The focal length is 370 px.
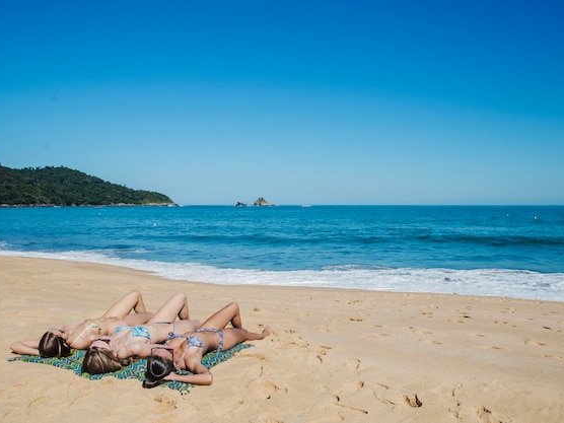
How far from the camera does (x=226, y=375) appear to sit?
446cm

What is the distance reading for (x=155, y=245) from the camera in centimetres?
2496

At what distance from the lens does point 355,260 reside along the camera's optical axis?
18113 millimetres

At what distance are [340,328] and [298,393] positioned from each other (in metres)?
2.73

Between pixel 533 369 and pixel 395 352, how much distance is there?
163 centimetres

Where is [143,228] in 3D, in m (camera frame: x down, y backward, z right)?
(1.97, -41.85, -15.62)

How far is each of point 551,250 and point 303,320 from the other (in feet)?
71.1

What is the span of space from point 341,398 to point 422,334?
2.96 metres

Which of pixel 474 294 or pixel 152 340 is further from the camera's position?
pixel 474 294

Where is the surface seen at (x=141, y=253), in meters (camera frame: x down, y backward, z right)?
(2.38, -21.17, -8.02)

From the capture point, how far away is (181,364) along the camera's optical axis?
4516 millimetres

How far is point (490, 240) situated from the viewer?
89.2 ft

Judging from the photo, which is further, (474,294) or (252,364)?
(474,294)

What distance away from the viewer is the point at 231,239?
95.3 ft

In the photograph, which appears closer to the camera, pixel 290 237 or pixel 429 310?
pixel 429 310

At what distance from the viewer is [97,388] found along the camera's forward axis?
4.12 meters

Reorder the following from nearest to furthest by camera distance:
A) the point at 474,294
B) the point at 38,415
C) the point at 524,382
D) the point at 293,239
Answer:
the point at 38,415 < the point at 524,382 < the point at 474,294 < the point at 293,239

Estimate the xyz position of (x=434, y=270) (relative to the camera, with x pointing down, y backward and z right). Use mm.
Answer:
(2342, -14980, 6045)

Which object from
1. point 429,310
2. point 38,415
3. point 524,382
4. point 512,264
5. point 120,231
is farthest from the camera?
point 120,231

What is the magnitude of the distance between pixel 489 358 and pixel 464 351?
0.36 m

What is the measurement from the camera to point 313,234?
33.7 meters

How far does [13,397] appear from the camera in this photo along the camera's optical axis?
388cm

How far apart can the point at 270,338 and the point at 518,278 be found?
36.6 feet
